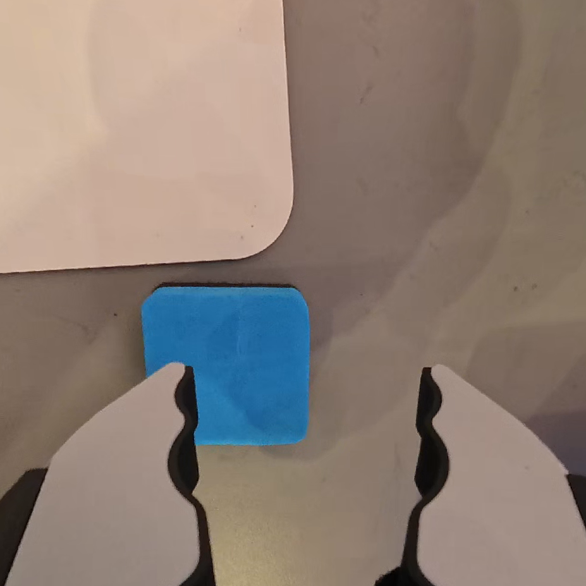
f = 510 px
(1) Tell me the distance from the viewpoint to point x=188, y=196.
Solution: 0.170 metres
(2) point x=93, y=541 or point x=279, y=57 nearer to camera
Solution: point x=93, y=541
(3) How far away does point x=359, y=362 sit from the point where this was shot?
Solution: 0.183 metres
